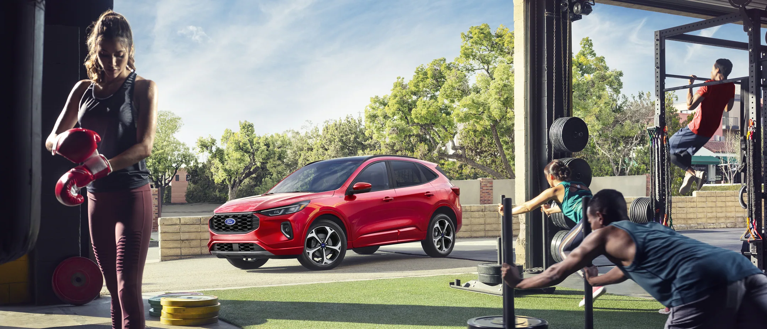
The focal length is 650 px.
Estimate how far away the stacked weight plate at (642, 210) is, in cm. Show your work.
Edges: (641, 197), (641, 223)
True span ≈ 31.6 cm
Apparent span = 223 - 197 = 26 px
Distance = focal length * true span / apparent span = 650 * 31.6 / 26 = 790.0 cm
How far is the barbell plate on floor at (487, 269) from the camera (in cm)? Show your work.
Edges: (477, 267), (500, 269)
True span ≈ 22.7 cm
Apparent span = sqrt((500 - 477)^2 + (269 - 267)^2) = 23 px
Distance = focal length * true span / apparent span = 650 * 22.7 / 23 = 641.5 cm
